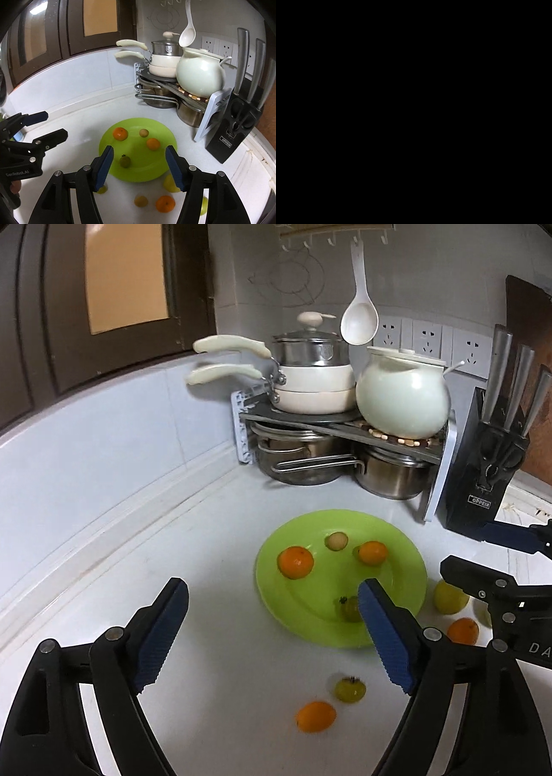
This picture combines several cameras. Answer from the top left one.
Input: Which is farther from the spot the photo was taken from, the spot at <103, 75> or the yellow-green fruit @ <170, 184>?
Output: spot at <103, 75>
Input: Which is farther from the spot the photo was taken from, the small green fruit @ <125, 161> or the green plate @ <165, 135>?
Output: green plate
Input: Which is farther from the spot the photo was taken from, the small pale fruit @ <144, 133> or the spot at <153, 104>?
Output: spot at <153, 104>
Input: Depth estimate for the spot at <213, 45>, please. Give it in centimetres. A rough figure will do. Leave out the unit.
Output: 27
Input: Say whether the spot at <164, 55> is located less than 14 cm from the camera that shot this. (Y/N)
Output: N.
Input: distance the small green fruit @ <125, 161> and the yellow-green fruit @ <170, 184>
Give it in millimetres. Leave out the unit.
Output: 118
